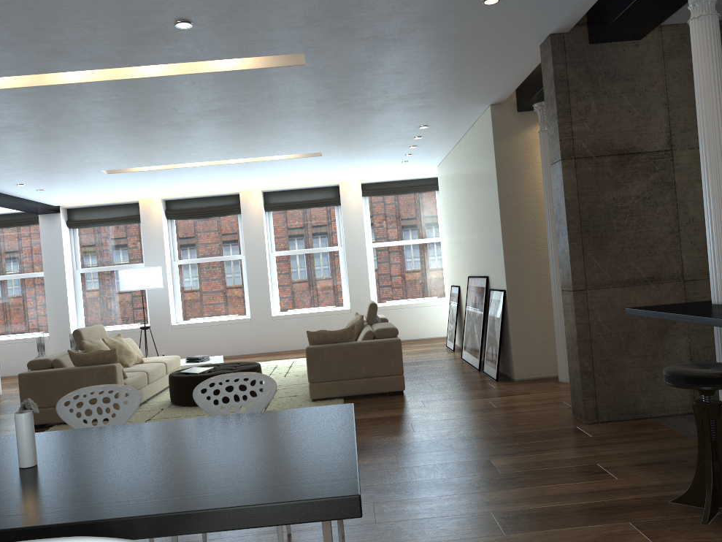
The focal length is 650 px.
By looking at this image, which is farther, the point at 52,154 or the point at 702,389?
the point at 52,154

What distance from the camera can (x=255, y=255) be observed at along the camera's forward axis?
1191 cm

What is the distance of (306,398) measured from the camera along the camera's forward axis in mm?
6947

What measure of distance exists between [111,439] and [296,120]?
16.2 feet

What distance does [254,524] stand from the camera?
1641 millimetres

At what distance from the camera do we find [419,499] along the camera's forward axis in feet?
12.0

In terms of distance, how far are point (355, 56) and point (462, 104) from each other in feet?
6.93

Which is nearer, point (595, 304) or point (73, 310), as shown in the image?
point (595, 304)

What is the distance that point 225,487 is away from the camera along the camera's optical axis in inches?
71.1

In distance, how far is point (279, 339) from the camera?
1191cm

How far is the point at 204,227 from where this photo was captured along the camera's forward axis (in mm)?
12259

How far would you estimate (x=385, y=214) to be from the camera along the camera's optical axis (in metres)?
12.3

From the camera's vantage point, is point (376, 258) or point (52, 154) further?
point (376, 258)

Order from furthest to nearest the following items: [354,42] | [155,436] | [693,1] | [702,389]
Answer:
1. [354,42]
2. [693,1]
3. [702,389]
4. [155,436]

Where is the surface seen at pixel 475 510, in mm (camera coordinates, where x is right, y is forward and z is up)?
(602, 3400, -1261)

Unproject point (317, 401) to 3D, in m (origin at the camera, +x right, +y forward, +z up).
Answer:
(-0.45, 6.71, -1.35)

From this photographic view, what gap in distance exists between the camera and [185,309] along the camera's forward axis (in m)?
12.2

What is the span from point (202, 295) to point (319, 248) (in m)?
2.37

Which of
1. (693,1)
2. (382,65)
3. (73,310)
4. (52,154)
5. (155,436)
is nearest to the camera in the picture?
(155,436)

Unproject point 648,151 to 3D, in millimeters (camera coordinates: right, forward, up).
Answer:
(2207, 4972, 916)

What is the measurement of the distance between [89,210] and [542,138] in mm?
8820

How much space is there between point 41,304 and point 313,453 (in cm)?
1162

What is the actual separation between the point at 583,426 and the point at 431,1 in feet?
10.6
